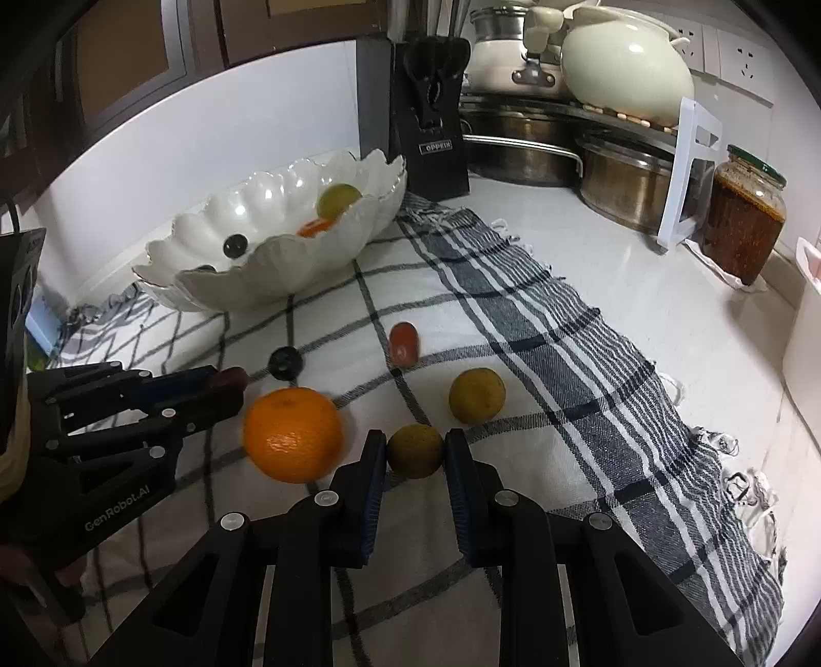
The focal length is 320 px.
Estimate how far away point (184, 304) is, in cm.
19.2
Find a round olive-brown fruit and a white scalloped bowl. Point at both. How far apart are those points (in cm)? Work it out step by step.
Round olive-brown fruit: pixel (414, 448), depth ≈ 11.3 cm
White scalloped bowl: pixel (269, 207), depth ≈ 34.3 cm
Difference in the image plane ≈ 28.9 cm
Depth difference = 34.3 - 11.3 = 23.0 cm
Distance = sqrt(difference in the image plane^2 + depth difference^2) = sqrt(28.9^2 + 23.0^2) = 36.9 cm
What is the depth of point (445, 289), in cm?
22.3
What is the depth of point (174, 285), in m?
0.163
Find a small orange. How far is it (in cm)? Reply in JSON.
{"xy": [292, 434], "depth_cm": 11.7}
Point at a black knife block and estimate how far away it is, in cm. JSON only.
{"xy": [386, 91], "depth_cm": 24.2}
